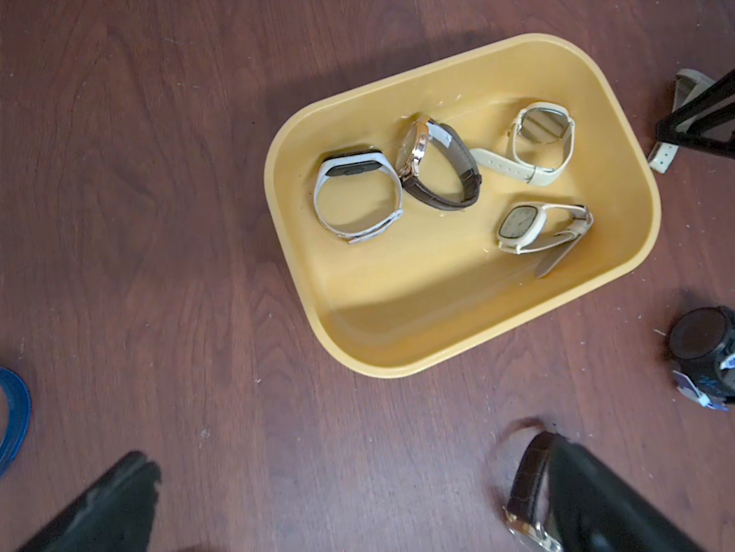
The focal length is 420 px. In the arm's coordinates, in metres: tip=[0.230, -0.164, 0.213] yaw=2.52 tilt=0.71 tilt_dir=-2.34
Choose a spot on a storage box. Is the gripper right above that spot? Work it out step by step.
Storage box: pixel (406, 297)
Going straight down, the gripper lands at: (323, 365)
Error right in the picture ~ 0.060 m
Error up in the picture ~ 0.044 m
Picture right, in the arm's axes = (cos(yaw), sin(yaw)) = (cos(2.52), sin(2.52)) = (-0.813, 0.582)
Picture up, in the arm's axes = (-sin(yaw), cos(yaw)) = (-0.582, -0.813)
Move = error right * picture right + error up * picture up = 0.060 * (-0.813, 0.582) + 0.044 * (-0.582, -0.813) = (-0.074, -0.001) m
Goal = tip + move = (0.230, -0.164) + (-0.074, -0.001) = (0.156, -0.165) m
Distance to move = sqrt((-0.074)**2 + (-0.001)**2) = 0.074 m
Lined up (within 0.02 m)? 0.074 >= 0.02, so no
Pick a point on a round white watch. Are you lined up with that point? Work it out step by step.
Round white watch: pixel (352, 163)
Going straight down, the gripper lands at: (323, 365)
Error right in the picture ~ 0.017 m
Error up in the picture ~ 0.133 m
Picture right, in the arm's axes = (cos(yaw), sin(yaw)) = (cos(2.52), sin(2.52)) = (-0.813, 0.582)
Picture up, in the arm's axes = (-sin(yaw), cos(yaw)) = (-0.582, -0.813)
Move = error right * picture right + error up * picture up = 0.017 * (-0.813, 0.582) + 0.133 * (-0.582, -0.813) = (-0.091, -0.098) m
Goal = tip + move = (0.230, -0.164) + (-0.091, -0.098) = (0.139, -0.262) m
Distance to move = sqrt((-0.091)**2 + (-0.098)**2) = 0.134 m
Lined up (within 0.02 m)? 0.134 >= 0.02, so no
